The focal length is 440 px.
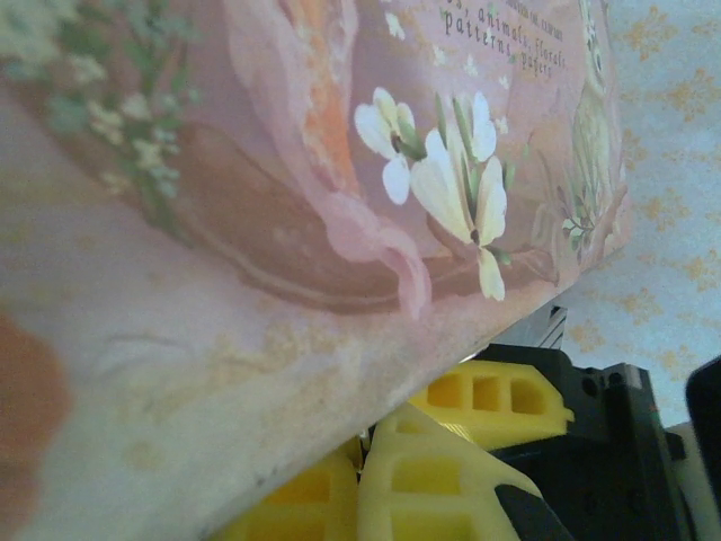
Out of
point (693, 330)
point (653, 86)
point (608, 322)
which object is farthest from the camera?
point (608, 322)

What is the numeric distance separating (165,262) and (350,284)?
0.088 feet

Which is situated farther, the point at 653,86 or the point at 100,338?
the point at 653,86

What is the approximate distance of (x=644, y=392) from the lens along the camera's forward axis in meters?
0.14

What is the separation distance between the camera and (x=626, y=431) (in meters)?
0.13

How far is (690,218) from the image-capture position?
57.1 centimetres

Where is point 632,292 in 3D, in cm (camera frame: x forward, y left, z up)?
(64.0, -40.4, -3.0)

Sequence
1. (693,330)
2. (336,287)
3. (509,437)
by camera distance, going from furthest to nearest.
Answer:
(693,330) → (509,437) → (336,287)

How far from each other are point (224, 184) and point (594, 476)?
0.467 feet

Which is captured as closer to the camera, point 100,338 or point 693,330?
point 100,338

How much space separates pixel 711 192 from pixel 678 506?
579mm

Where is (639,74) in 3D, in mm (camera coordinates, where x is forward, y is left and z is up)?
(561, -364, 252)

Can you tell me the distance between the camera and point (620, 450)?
13.0 centimetres

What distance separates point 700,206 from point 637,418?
573 mm

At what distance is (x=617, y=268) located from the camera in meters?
0.64

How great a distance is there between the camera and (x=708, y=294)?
582 mm

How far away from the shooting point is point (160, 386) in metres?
0.05

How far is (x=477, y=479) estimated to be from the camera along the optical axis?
0.205 feet

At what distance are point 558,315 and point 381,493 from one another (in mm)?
699

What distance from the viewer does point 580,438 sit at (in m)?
0.13

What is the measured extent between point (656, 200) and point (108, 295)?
0.70m

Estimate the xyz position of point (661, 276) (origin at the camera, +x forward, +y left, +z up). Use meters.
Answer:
(0.610, -0.426, -0.007)

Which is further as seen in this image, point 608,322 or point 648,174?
point 608,322
